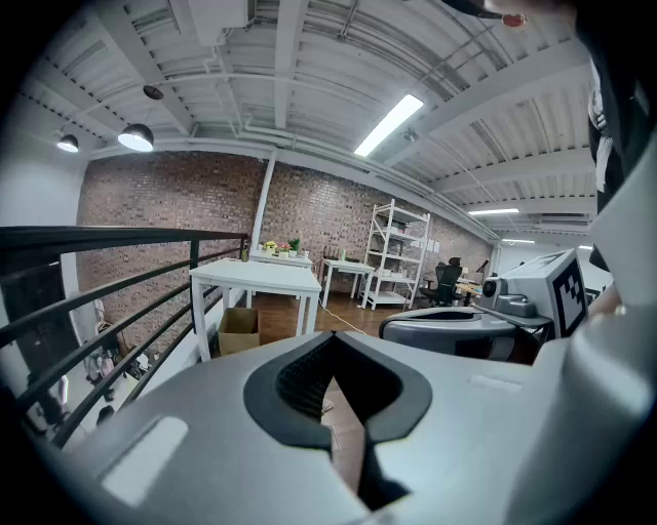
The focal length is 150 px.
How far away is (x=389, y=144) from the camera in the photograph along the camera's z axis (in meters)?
2.108

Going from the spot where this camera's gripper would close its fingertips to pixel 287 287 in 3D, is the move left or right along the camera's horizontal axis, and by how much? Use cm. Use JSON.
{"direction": "left", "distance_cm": 23.0}

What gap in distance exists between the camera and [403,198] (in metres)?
3.011

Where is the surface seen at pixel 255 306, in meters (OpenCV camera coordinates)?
(-0.973, 0.613, 1.873)

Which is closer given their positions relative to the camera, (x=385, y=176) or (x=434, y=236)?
(x=385, y=176)

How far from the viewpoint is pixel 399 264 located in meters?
3.103

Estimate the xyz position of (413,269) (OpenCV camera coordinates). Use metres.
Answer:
(1.866, 0.217, 3.208)

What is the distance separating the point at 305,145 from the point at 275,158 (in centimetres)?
55.3

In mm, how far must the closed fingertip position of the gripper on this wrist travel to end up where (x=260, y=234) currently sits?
2602

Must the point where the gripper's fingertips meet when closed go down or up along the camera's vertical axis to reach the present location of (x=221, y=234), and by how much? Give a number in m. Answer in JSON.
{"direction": "up", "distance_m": 0.292}

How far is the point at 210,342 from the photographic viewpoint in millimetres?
988

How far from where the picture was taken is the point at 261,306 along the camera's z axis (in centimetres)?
190.2

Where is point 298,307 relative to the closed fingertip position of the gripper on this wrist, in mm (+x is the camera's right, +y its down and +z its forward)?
(-443, 613, 1976)

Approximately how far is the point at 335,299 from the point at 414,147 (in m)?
2.694

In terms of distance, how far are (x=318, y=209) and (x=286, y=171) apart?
2.811 feet

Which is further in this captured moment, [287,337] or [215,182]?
[215,182]

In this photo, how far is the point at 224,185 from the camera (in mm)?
2120

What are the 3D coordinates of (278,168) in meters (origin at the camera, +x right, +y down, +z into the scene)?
(-0.857, -1.540, 2.335)

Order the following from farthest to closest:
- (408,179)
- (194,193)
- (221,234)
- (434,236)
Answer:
(434,236)
(408,179)
(194,193)
(221,234)

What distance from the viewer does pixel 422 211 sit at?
10.644 ft

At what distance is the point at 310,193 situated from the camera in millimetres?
2534

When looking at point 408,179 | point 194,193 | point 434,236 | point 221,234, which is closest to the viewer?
point 221,234

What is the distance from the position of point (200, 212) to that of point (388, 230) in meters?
3.077

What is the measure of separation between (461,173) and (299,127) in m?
3.030

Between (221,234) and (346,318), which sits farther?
(346,318)

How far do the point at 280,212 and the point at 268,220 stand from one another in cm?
24.4

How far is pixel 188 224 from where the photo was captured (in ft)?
6.635
